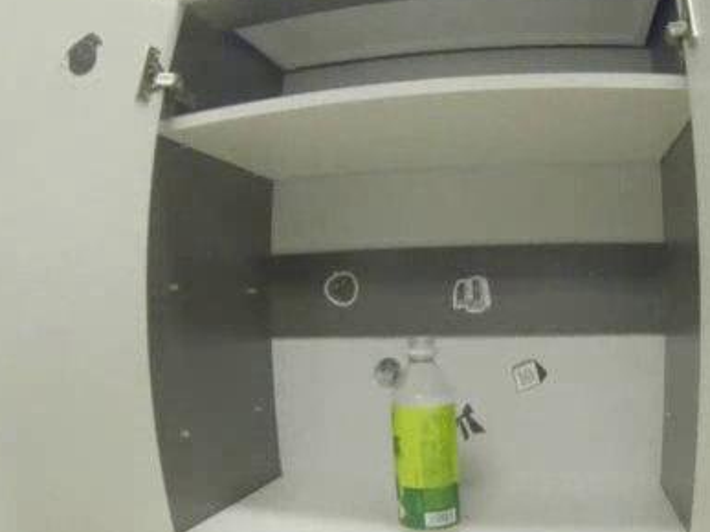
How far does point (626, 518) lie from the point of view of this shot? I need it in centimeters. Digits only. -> 52
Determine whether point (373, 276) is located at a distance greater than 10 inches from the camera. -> yep
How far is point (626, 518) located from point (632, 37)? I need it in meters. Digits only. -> 0.67
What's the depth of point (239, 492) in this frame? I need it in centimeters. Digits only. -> 67
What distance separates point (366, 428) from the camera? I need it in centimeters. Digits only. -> 76
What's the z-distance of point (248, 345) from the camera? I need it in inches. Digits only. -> 29
